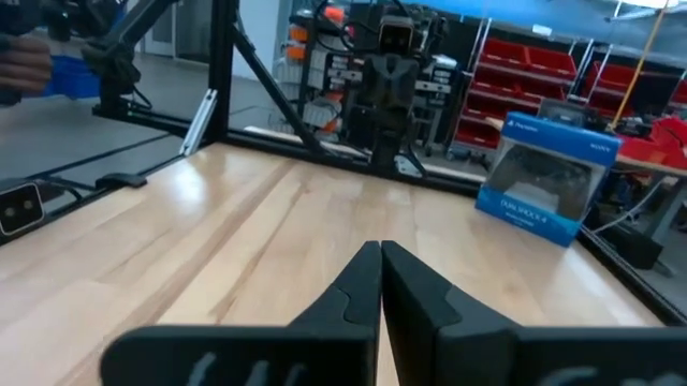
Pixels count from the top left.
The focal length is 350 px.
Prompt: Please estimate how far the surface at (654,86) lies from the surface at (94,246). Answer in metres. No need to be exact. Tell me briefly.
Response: approx 4.2 m

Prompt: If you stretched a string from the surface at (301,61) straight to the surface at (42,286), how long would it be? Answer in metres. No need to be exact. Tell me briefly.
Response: Roughly 2.4 m.

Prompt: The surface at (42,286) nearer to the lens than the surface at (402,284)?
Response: No

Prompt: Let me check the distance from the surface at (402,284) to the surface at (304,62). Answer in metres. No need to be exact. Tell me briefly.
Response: Somewhere around 2.6 m.

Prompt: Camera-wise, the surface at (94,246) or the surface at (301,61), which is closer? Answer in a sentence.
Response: The surface at (94,246) is closer.

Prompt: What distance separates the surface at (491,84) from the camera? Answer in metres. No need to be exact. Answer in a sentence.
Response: It's 3.7 m away.

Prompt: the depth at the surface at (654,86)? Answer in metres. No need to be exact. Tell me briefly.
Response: Close to 3.1 m.

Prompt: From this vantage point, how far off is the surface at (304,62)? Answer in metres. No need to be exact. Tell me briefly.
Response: 2.5 m.

